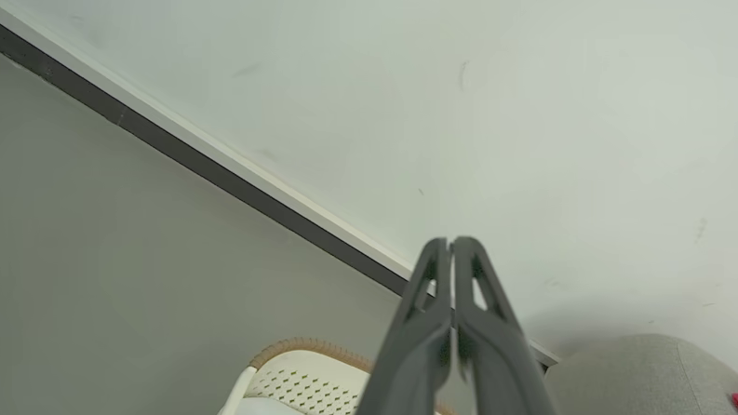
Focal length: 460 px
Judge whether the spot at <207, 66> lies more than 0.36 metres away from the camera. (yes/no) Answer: yes
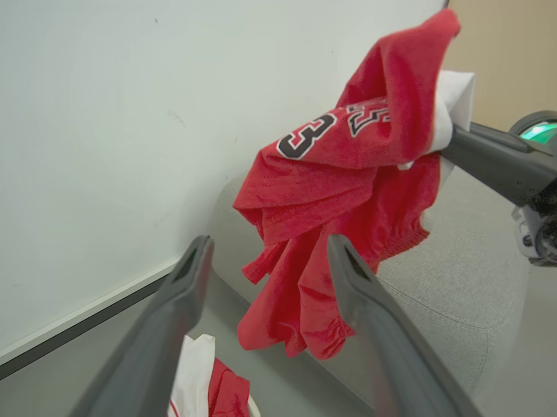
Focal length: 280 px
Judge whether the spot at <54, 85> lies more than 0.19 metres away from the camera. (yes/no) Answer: yes
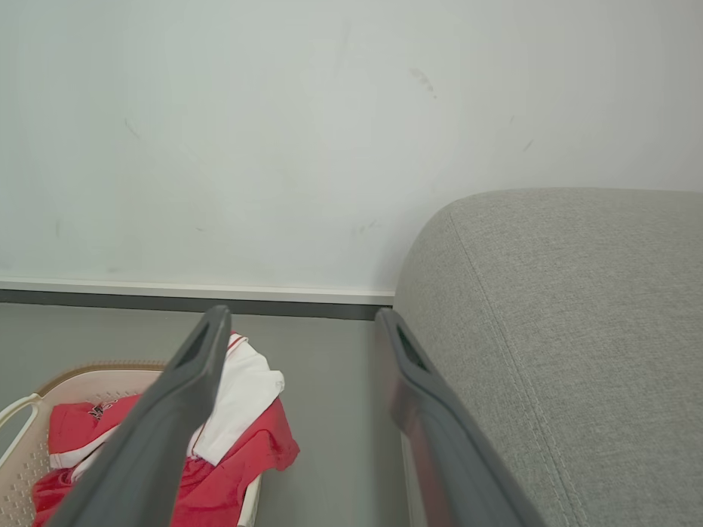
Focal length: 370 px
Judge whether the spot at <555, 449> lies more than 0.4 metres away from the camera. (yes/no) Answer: no
